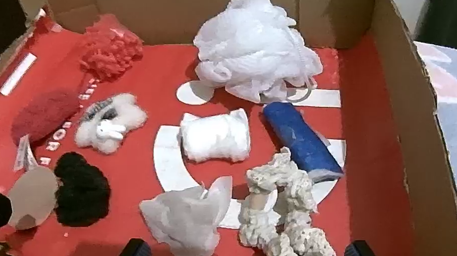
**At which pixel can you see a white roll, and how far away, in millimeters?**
(216,137), 198 millimetres

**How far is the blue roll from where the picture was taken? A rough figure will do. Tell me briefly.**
About 193 millimetres.

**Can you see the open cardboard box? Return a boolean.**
True

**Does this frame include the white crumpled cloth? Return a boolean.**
True

